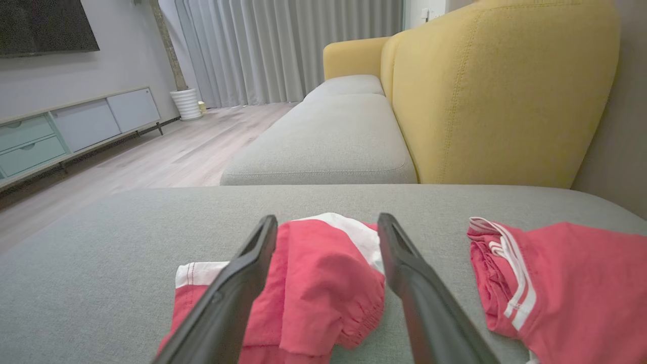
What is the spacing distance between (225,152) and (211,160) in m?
0.158

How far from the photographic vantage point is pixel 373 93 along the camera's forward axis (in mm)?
1626

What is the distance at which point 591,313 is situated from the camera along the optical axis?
193 mm

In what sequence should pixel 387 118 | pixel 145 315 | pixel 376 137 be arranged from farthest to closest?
1. pixel 387 118
2. pixel 376 137
3. pixel 145 315

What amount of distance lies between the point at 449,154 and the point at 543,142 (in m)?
0.174

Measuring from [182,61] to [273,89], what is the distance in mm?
1318

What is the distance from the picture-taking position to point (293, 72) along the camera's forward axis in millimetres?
3613

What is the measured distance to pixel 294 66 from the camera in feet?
11.702

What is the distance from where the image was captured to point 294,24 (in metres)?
3.321

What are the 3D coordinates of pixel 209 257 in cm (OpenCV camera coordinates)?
(-15.2, 7.5, 33.1)

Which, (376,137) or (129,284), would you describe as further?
(376,137)

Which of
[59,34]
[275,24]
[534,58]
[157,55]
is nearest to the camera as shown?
[534,58]

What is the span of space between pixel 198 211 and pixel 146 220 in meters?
0.095

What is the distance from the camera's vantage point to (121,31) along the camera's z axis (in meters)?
2.576

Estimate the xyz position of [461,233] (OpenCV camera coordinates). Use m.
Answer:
(0.182, 0.042, 0.325)

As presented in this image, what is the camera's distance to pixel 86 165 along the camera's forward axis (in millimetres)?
2110

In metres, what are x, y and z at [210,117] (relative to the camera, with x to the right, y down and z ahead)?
(-1.552, -1.163, 3.386)

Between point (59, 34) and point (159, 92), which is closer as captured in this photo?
point (59, 34)

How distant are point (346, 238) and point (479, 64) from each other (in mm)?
450

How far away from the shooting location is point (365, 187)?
1.552 feet

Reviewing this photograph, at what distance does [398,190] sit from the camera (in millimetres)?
450

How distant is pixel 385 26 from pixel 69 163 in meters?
3.797
